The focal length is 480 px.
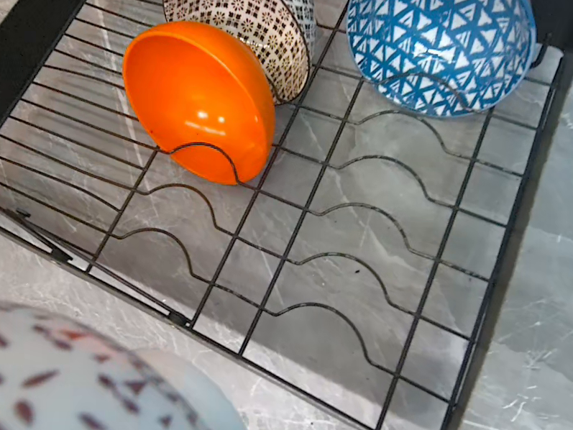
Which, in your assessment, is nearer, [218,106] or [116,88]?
[218,106]

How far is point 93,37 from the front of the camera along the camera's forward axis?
45.7 centimetres

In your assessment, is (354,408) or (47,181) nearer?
(354,408)

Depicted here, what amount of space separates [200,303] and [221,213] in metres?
0.065

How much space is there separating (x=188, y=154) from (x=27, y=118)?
0.179 m

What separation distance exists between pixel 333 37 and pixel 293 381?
0.244m

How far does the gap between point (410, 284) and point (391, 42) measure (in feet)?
0.547

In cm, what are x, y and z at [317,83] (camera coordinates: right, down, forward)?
(2.3, -9.9, 39.3)

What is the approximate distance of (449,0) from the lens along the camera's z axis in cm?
34.3

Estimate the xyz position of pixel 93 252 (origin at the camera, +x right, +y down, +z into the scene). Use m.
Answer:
(-0.151, 0.027, 0.368)

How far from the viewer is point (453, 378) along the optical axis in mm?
298

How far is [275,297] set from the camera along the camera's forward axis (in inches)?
13.06

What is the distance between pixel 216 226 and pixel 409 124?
0.525 feet

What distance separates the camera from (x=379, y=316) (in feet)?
1.042

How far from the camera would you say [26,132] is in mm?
424

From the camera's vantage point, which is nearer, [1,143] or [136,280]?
[136,280]

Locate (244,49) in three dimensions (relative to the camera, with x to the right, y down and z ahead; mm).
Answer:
(-27, -94, 296)

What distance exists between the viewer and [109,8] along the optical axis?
0.468m

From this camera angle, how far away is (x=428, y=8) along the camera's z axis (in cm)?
35.2

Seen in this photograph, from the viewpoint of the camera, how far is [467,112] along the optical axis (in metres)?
0.344

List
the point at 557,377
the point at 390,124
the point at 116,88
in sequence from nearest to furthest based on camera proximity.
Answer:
the point at 557,377 < the point at 390,124 < the point at 116,88

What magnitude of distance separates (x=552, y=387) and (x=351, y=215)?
156mm

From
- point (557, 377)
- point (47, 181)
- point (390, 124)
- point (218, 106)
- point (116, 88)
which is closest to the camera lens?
point (557, 377)
